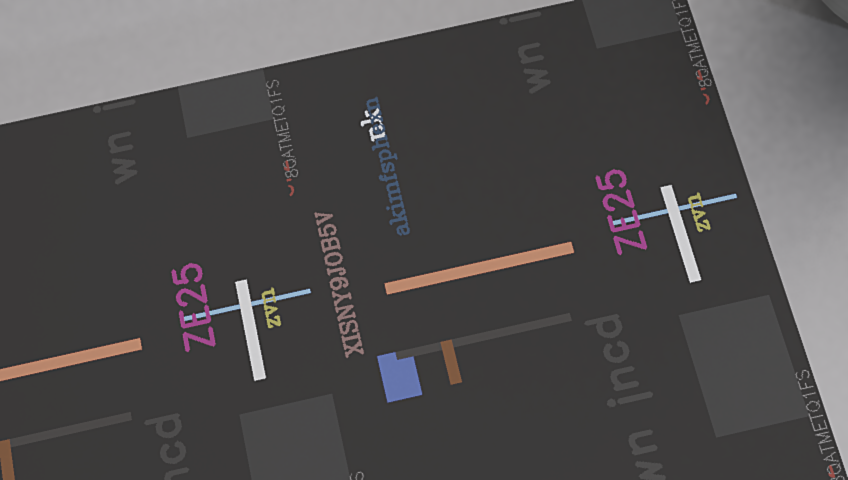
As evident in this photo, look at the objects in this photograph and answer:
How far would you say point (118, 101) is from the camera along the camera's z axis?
1.263ft

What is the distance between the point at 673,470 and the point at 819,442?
0.03 m

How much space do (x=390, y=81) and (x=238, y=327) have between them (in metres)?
0.07

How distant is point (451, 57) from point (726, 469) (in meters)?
0.11

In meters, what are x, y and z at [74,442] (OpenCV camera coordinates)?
(-0.070, 0.041, 0.353)

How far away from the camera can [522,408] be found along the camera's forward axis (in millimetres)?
352

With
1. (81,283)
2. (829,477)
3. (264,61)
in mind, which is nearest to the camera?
(829,477)

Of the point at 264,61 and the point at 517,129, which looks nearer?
the point at 517,129

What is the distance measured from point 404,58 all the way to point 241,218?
0.05 meters

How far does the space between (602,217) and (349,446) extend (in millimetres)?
72

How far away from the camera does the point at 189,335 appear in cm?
36.1

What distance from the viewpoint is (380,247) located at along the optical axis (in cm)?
36.8

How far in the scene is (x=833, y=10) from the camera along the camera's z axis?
0.41m

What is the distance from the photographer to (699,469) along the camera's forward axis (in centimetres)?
34.5

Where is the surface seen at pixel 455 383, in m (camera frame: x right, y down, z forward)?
(0.006, 0.029, 0.355)

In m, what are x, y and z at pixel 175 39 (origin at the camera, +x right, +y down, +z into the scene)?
(-0.059, -0.048, 0.420)

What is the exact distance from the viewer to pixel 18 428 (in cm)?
35.5

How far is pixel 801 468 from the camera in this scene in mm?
344

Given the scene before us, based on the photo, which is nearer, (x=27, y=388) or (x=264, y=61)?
(x=27, y=388)

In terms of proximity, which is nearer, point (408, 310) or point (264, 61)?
point (408, 310)

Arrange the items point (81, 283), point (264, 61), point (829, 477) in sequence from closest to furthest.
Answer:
1. point (829, 477)
2. point (81, 283)
3. point (264, 61)

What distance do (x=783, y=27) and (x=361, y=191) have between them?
11.3 centimetres

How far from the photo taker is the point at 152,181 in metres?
0.38
